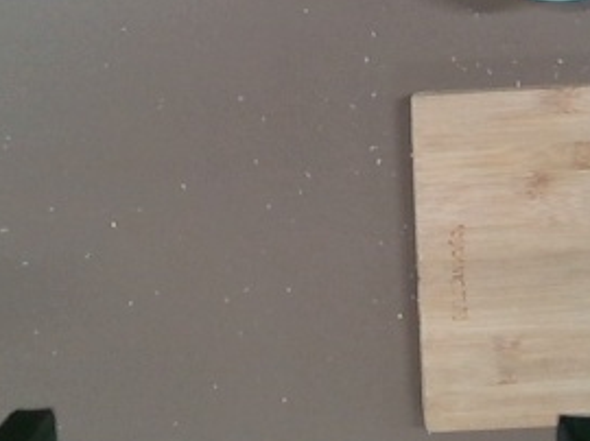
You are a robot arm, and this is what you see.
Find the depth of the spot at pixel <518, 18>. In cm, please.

In this image, the depth of the spot at pixel <518, 18> is roughly 52.5 centimeters.

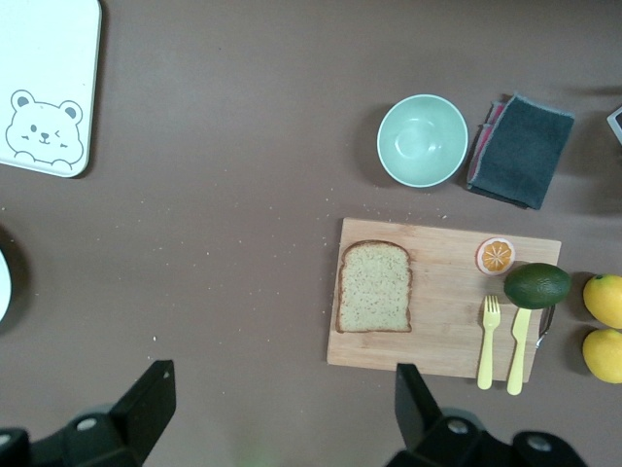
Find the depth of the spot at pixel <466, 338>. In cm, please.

In this image, the depth of the spot at pixel <466, 338> is roughly 59.2 centimeters.

